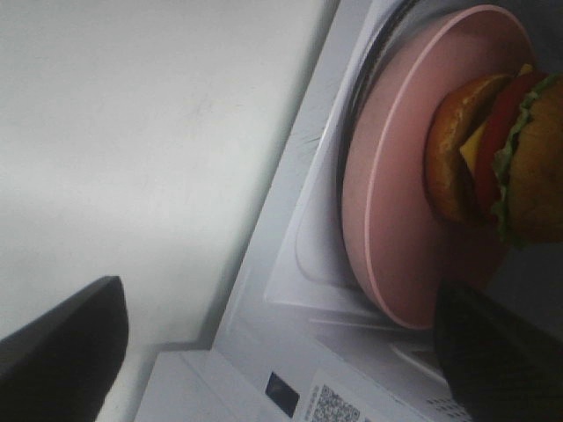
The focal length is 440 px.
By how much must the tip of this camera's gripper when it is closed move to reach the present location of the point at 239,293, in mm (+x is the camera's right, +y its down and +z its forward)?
(-24, 24, 128)

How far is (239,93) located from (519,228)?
185mm

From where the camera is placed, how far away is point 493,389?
0.310 feet

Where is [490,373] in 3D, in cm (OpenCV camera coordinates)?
(4.5, 3.8, 9.5)

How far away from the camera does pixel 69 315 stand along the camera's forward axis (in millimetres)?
92

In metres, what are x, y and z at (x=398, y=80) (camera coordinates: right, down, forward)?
(0.059, -0.058, 0.222)

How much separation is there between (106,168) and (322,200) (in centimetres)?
12.0

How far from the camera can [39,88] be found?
0.201 metres

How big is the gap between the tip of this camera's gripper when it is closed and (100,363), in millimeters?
46

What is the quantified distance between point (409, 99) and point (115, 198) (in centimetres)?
18.3

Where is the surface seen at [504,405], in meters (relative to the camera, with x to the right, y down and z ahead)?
(0.045, 0.043, 0.090)

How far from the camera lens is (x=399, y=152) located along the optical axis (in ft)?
0.920

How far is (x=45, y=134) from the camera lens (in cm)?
20.6

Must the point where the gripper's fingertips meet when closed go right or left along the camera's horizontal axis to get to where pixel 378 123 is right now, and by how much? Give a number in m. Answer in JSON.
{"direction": "right", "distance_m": 0.049}

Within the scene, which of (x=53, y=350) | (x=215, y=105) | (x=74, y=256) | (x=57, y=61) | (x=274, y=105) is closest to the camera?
(x=53, y=350)

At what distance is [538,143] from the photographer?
0.784 feet

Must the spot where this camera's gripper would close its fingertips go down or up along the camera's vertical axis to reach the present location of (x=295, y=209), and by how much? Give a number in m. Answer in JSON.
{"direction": "up", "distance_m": 0.023}

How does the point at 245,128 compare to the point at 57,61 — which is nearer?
the point at 57,61

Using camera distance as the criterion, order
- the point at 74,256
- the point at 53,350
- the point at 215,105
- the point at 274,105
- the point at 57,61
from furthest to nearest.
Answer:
the point at 274,105 > the point at 215,105 > the point at 74,256 > the point at 57,61 > the point at 53,350

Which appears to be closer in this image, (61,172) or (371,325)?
(61,172)

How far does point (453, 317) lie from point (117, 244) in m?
0.185

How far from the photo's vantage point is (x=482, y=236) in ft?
1.117

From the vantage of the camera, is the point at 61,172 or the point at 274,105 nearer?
the point at 61,172

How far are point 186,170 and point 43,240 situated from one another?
0.081 m

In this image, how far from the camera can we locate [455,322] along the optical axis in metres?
0.110

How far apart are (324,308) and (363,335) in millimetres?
31

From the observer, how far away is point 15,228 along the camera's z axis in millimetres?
207
